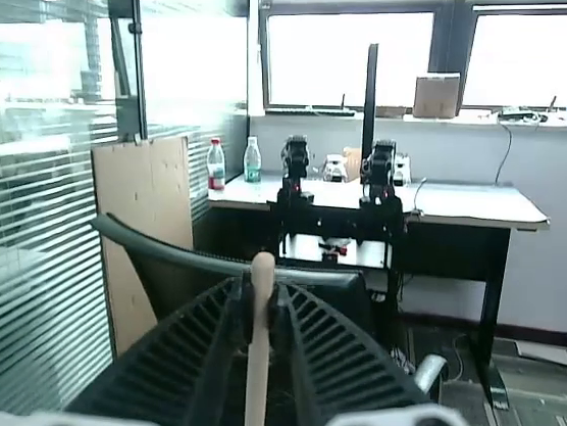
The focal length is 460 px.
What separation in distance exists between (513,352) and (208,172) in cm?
152.4

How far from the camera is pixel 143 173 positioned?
3.698 feet

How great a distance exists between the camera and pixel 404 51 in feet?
6.566

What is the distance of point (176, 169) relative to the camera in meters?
1.285

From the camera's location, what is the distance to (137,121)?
115.3 centimetres

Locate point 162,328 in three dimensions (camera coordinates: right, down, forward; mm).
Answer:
(-28, 26, 105)

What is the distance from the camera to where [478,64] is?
6.449 feet

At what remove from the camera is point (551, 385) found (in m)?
1.832

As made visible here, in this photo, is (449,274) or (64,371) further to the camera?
(449,274)

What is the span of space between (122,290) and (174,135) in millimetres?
514

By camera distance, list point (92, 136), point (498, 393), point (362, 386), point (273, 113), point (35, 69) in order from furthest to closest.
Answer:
point (273, 113), point (498, 393), point (92, 136), point (35, 69), point (362, 386)

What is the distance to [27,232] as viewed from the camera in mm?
848

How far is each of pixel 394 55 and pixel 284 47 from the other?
0.490 metres

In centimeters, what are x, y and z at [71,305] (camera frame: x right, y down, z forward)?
(-44.7, 19.6, 96.8)

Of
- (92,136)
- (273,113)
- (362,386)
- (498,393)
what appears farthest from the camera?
(273,113)

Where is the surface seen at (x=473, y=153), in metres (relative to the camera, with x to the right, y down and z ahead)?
(0.787, -0.245, 1.952)

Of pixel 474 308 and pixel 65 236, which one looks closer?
pixel 65 236

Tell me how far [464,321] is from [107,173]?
1784 millimetres

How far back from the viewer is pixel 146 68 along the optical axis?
3.858 feet

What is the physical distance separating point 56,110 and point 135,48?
1.018ft

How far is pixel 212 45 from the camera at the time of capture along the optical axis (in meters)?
1.529

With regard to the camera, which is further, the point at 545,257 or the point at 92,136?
the point at 545,257

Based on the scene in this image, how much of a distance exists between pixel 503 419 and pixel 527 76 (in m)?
1.329
